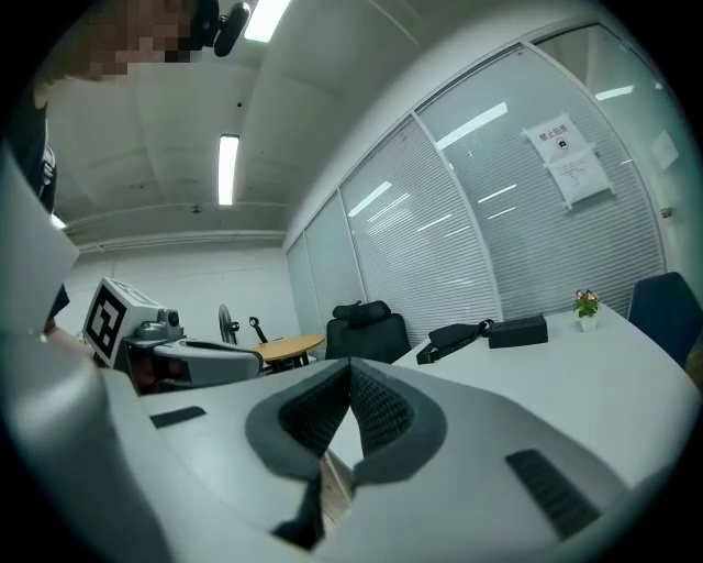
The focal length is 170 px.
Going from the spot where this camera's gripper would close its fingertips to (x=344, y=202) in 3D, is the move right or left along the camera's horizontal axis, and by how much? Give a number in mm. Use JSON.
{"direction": "left", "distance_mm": 67}

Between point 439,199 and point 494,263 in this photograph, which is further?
point 439,199

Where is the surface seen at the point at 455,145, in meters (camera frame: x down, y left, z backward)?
(-0.842, -0.655, -0.769)

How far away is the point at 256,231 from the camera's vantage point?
9.021 ft

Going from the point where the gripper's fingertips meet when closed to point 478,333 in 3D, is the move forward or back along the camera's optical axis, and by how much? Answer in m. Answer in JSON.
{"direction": "forward", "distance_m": 0.584}

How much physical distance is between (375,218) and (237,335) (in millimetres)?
2951

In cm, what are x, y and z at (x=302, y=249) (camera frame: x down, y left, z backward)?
(-49.7, 80.0, -263.1)

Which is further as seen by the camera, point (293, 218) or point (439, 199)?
point (293, 218)

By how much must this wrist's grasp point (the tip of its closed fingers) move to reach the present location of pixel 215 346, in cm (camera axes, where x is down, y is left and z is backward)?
(3.1, 16.1, -5.7)

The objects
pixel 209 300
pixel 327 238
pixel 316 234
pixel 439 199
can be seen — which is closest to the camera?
pixel 439 199

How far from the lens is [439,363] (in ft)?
1.919

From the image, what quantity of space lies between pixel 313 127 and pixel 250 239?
2272 millimetres

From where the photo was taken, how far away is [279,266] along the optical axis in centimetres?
327.7

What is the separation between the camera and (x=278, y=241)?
3.415 meters

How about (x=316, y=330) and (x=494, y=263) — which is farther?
(x=316, y=330)

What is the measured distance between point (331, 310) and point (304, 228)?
1.339 metres

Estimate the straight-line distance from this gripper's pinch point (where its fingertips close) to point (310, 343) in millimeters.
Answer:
1631

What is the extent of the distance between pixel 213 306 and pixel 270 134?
296.7 centimetres

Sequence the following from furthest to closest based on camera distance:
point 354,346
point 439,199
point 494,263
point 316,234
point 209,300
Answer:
point 209,300
point 316,234
point 354,346
point 439,199
point 494,263

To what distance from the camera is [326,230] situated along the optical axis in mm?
1985

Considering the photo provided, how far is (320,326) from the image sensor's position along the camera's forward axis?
7.864ft

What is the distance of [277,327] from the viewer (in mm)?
2938

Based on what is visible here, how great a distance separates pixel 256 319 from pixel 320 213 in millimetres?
1841

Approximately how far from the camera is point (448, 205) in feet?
2.916

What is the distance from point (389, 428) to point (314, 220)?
7.864 ft

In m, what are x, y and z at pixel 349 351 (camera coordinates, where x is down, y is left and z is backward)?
(0.508, 0.010, -1.111)

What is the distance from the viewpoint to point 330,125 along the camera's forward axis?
67.11 inches
